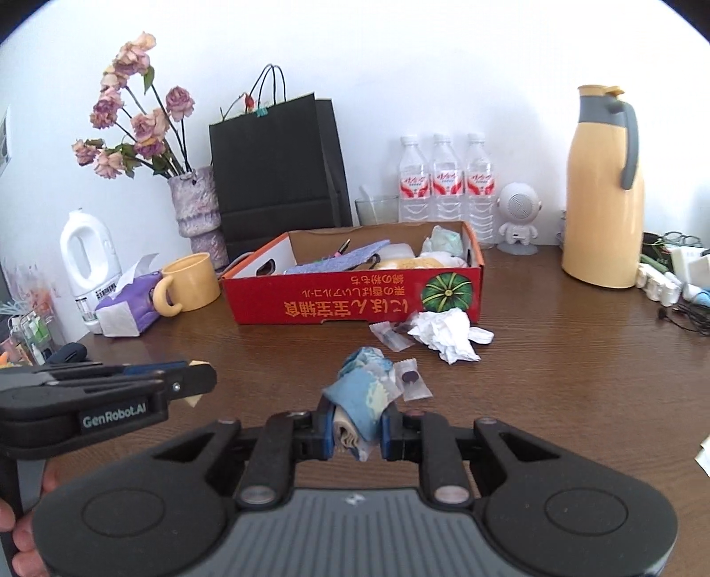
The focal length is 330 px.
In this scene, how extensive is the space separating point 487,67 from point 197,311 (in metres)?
0.72

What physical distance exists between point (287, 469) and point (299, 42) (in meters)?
0.78

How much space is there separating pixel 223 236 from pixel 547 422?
73.3 cm

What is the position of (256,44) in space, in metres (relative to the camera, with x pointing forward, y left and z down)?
(0.525, 0.226, -0.625)

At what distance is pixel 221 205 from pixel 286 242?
0.19 meters

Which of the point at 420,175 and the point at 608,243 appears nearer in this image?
the point at 608,243

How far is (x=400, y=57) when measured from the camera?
1.629ft

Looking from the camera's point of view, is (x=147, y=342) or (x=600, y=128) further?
(x=147, y=342)

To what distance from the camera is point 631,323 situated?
317mm

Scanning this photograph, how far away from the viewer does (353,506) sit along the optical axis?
0.176 feet

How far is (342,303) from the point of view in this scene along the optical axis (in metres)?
0.40

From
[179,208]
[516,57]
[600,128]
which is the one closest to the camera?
[600,128]

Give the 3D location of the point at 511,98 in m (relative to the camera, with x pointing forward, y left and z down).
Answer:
(0.486, -0.303, -0.435)

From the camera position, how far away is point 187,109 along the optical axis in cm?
49.3

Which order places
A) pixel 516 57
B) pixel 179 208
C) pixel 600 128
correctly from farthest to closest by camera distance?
pixel 179 208, pixel 516 57, pixel 600 128

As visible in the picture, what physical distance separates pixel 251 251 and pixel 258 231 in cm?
4.6

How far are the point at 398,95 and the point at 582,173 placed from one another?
0.38 meters

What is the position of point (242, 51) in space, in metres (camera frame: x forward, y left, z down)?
(0.539, 0.265, -0.620)

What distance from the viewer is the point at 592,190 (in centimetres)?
36.5

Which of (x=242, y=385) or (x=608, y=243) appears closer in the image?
(x=242, y=385)

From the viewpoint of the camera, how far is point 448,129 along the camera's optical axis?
553 millimetres

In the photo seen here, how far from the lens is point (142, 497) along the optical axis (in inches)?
1.86

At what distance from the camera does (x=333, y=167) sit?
58.5 centimetres
